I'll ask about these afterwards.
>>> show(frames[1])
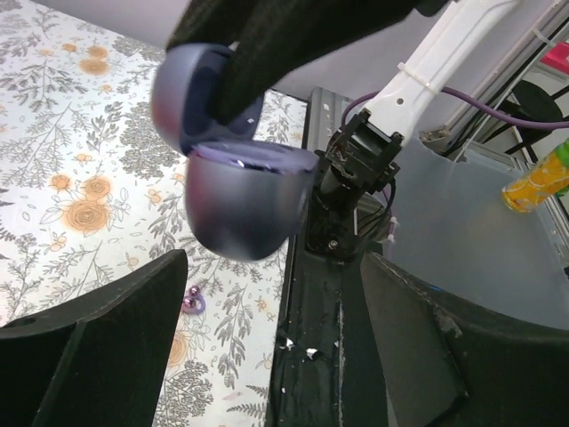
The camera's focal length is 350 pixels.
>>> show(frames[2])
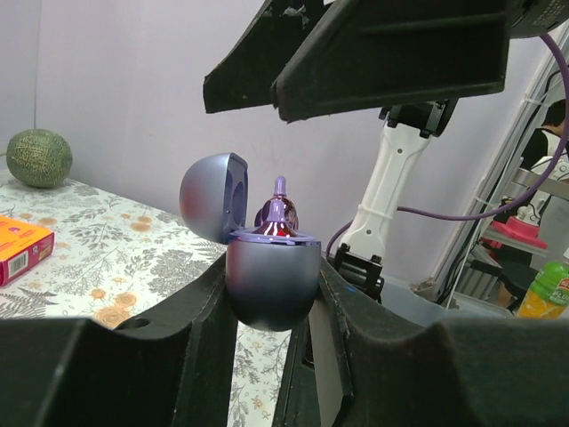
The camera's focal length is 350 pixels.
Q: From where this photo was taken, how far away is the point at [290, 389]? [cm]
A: 43.2 cm, roughly.
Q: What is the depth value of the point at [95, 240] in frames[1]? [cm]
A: Maybe 37.3 cm.
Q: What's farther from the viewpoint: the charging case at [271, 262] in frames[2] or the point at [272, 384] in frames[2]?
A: It's the point at [272, 384] in frames[2].
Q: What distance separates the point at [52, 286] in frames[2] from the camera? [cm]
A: Looks like 47.8 cm.
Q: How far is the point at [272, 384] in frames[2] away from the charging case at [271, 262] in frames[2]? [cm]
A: I get 39.4 cm.
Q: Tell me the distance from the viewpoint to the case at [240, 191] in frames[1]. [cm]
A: 7.4 cm.
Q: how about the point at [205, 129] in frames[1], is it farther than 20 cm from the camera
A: no
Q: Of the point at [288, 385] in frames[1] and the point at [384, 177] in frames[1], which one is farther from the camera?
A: The point at [384, 177] in frames[1] is further away.
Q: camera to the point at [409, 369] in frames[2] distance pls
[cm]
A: I'd estimate 4.6 cm.
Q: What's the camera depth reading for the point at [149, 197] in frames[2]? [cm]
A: Looks like 85.4 cm.
